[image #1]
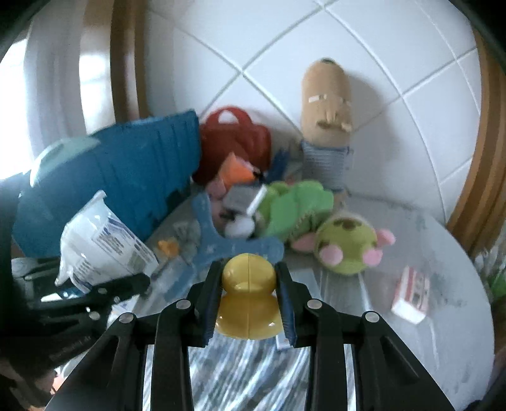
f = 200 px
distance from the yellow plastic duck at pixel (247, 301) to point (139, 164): 37.6cm
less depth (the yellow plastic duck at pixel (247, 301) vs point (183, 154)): the yellow plastic duck at pixel (247, 301)
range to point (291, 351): 26.9cm
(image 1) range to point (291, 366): 24.5cm
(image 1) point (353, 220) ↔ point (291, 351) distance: 28.2cm
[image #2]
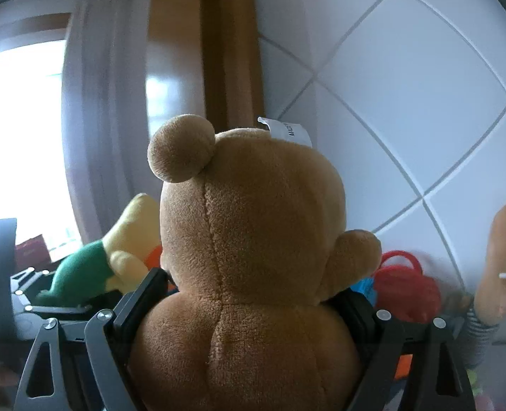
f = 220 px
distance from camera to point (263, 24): 48.7cm
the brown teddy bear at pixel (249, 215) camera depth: 7.2cm
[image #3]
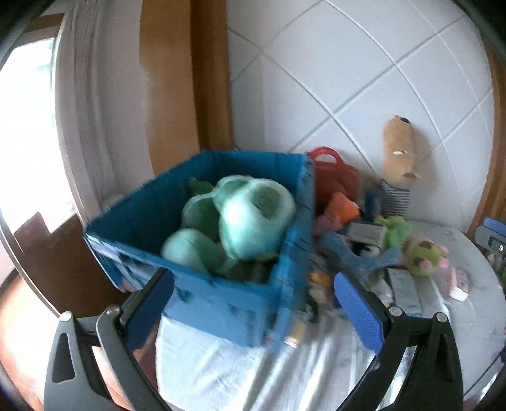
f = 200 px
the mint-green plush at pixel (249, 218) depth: 24.3cm
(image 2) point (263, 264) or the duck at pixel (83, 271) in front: point (263, 264)
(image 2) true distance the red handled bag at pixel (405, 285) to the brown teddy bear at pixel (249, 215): 53.0cm
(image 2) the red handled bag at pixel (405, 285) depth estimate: 40.4cm
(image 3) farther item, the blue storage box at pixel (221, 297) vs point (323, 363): point (323, 363)
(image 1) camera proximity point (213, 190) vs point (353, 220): point (353, 220)
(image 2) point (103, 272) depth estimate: 16.5cm
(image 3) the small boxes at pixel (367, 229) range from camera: 52.2cm
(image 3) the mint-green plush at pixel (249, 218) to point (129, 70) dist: 125.6cm
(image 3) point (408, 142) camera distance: 51.1cm
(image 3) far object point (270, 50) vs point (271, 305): point (270, 50)
